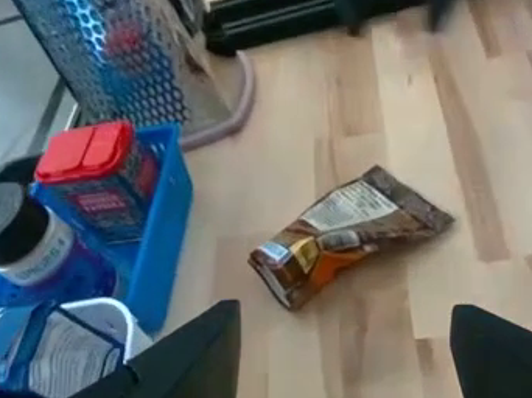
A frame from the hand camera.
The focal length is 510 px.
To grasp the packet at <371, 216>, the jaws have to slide right.
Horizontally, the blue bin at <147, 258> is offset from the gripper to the left.
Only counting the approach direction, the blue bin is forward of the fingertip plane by 18.8 centimeters.
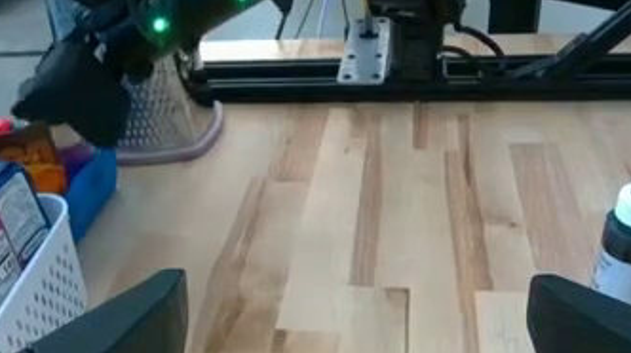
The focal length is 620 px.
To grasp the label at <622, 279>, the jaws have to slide right.
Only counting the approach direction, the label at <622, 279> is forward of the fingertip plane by 22.6 centimeters.
